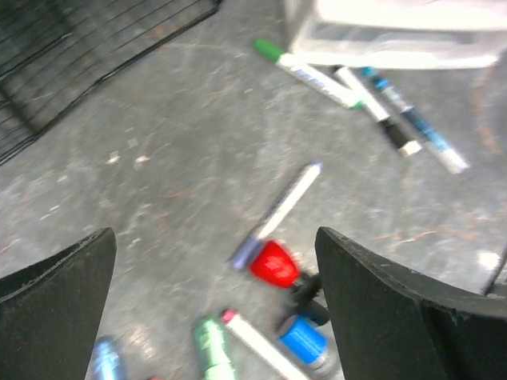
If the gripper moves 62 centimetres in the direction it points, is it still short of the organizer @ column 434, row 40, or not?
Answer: No
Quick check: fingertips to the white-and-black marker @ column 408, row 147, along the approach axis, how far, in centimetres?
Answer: 16.9 centimetres
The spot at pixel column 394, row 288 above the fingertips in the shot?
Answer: No
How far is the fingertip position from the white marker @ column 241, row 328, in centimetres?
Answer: 16.8 centimetres
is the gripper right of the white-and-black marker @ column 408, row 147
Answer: No
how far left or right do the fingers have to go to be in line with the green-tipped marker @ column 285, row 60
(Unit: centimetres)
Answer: Right 6.9 centimetres
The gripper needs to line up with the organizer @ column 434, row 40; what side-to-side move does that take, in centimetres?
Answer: Right 22.0 centimetres
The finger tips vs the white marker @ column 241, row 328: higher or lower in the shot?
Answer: Higher
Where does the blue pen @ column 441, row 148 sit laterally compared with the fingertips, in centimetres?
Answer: Right 23.0 centimetres
